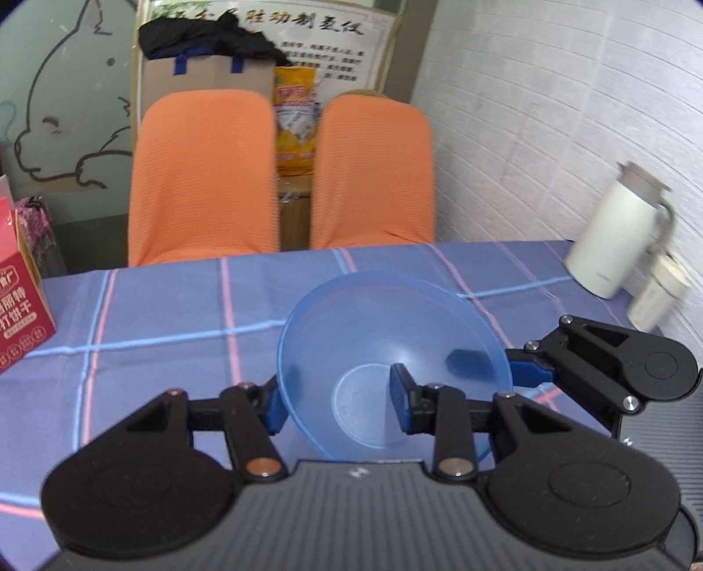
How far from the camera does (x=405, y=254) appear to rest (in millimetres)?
464

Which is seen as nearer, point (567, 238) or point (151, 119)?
point (151, 119)

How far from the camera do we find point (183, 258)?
70.9cm

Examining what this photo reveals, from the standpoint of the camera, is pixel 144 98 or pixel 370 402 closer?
pixel 370 402

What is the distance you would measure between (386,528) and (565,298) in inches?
21.34

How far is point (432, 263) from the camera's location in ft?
1.503

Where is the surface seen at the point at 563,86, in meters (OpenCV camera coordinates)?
(0.499, -0.509, 0.578)

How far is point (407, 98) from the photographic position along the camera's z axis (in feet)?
3.886

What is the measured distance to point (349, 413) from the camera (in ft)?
0.432

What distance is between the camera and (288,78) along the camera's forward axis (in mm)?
925

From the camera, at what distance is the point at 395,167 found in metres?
0.860

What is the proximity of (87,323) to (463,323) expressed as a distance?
35.4 centimetres

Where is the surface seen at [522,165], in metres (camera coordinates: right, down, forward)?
(0.435, -0.341, 0.764)

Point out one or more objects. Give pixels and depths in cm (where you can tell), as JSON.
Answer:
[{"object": "small white cup", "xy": [655, 299]}, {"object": "blue striped tablecloth", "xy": [154, 316], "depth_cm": 28.6}, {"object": "white thermos jug", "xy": [615, 237], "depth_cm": 44.6}, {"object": "translucent blue bowl", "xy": [387, 334], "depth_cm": 14.9}]

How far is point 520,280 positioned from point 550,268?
0.116 m

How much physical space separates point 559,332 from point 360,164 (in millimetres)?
758

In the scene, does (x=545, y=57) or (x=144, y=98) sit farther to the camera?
(x=144, y=98)

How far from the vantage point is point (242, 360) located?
0.912 ft
